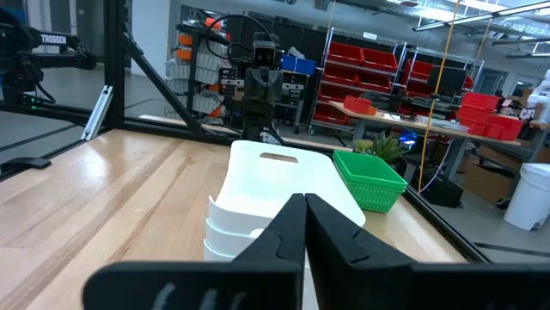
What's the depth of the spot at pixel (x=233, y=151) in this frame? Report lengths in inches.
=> Its depth is about 14.6 inches.
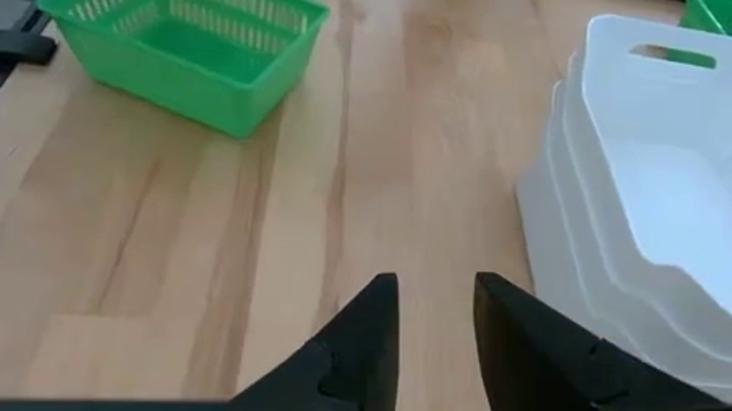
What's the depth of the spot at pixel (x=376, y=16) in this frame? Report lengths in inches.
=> Its depth is about 18.6 inches.
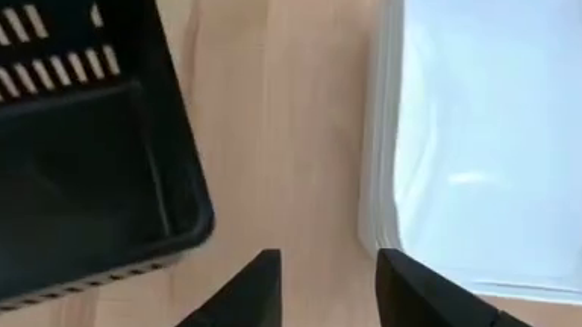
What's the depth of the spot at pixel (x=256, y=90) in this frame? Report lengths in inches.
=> Its depth is about 13.0 inches.
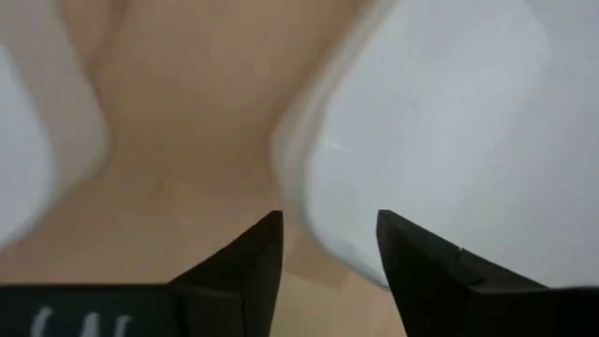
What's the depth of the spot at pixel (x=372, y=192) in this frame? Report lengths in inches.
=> Its depth is about 8.1 inches.
